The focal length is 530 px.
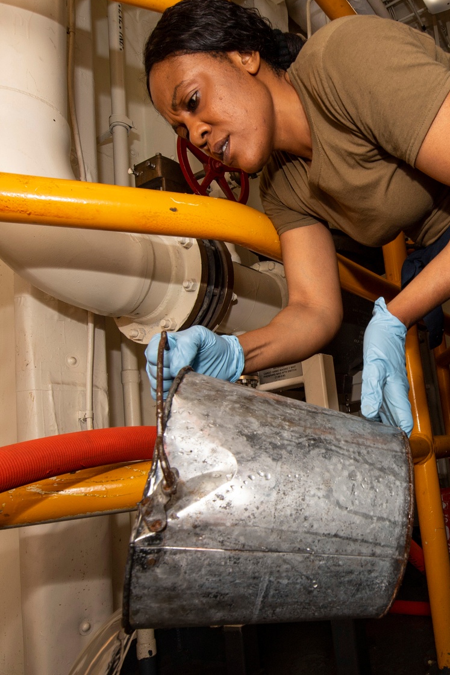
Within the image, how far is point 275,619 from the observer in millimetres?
542

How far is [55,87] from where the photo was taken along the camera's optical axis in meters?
1.46

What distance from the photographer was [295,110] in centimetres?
106

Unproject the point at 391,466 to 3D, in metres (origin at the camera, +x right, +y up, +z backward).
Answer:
(0.19, -0.15, -0.59)

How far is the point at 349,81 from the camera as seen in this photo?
841 mm

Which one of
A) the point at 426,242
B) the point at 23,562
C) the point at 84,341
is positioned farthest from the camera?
the point at 84,341

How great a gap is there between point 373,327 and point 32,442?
0.54m

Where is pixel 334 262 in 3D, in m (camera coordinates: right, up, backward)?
(0.26, 0.18, -1.26)

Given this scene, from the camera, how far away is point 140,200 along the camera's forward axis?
97cm

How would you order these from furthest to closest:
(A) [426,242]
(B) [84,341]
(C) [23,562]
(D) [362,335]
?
(D) [362,335]
(B) [84,341]
(C) [23,562]
(A) [426,242]

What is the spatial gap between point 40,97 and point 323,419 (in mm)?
1209

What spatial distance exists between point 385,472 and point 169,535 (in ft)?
0.83

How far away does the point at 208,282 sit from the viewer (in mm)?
1565

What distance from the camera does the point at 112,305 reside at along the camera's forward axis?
1.46 m

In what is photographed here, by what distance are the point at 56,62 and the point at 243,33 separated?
66 cm

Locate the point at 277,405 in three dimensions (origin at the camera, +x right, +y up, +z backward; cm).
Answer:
(6, -8, -59)

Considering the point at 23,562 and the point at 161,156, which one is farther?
the point at 161,156

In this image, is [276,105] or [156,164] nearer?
[276,105]

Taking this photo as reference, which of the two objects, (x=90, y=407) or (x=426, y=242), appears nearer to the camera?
(x=426, y=242)

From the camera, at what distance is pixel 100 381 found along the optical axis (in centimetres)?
168

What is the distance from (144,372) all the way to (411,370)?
3.30ft

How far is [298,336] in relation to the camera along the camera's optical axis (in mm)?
1125

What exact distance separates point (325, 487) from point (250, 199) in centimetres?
223
